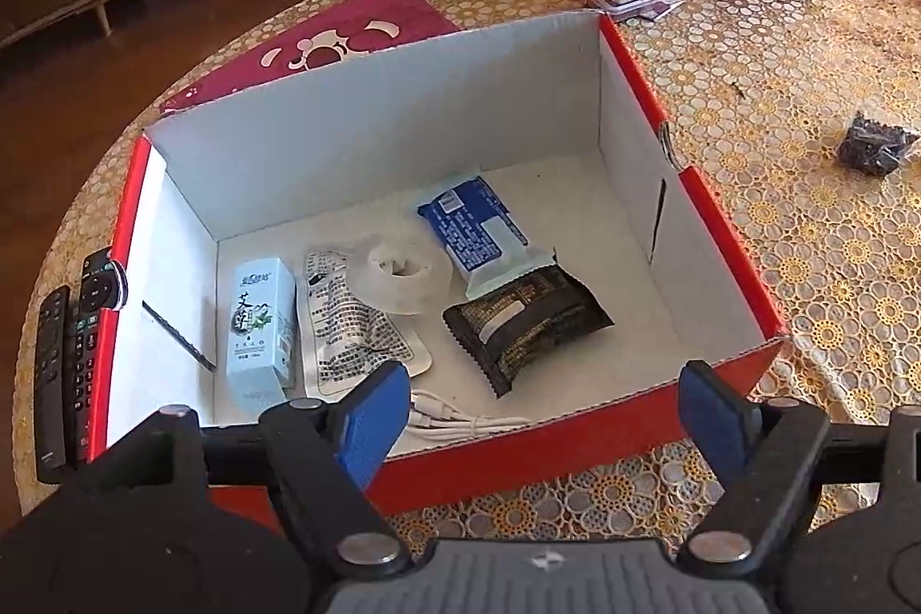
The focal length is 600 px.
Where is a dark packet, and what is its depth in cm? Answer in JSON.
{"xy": [512, 325], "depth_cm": 29.5}
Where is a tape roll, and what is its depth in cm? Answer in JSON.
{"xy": [406, 278], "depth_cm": 31.5}
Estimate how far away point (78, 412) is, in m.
0.278
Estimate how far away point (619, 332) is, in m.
0.321
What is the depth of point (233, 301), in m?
0.303
